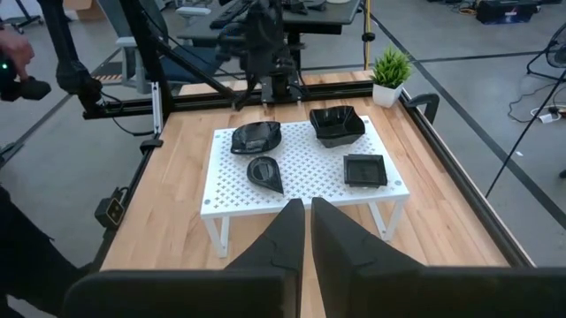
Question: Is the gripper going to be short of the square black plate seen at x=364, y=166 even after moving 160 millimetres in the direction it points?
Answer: Yes

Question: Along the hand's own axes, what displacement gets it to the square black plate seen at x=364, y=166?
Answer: Move 12.1 centimetres to the right, 11.4 centimetres down and 33.1 centimetres forward.

